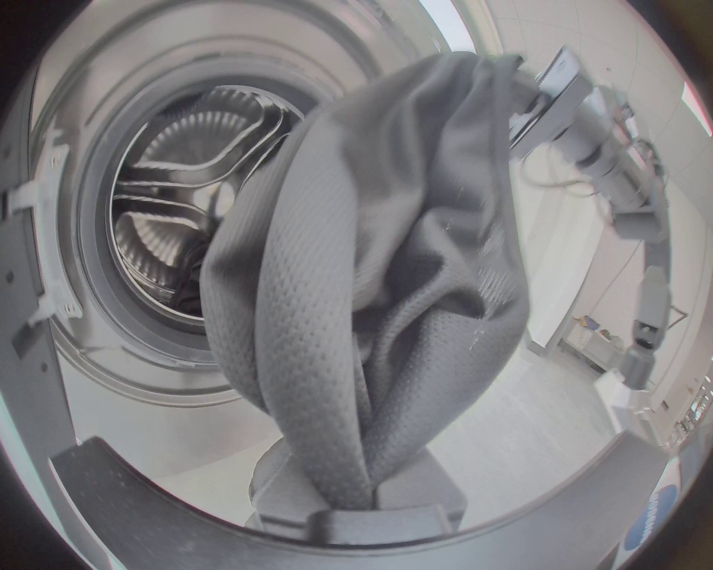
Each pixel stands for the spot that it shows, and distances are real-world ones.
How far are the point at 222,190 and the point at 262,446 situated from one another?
561 mm

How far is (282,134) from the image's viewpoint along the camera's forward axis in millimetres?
364

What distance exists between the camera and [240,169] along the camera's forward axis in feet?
1.079

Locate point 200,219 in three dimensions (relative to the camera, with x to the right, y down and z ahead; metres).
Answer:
(-0.312, -0.131, 0.315)

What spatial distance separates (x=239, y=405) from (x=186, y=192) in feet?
1.277

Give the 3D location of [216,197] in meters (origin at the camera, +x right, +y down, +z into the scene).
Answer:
(-0.280, -0.176, 0.317)

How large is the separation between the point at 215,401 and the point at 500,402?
1015 mm

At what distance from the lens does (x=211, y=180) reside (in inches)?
11.68

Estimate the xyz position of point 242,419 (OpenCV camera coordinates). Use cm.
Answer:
(-19.1, 22.8, 25.7)

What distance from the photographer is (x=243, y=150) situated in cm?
31.9

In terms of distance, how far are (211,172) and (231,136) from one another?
0.285 feet

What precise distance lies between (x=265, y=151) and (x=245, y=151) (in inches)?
1.87

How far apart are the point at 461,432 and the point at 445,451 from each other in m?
0.115

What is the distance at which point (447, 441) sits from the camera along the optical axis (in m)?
0.457

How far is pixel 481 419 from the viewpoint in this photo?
546mm

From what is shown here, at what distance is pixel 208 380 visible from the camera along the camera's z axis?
19.0 cm

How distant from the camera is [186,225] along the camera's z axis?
0.979 feet

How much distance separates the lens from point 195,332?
0.192m
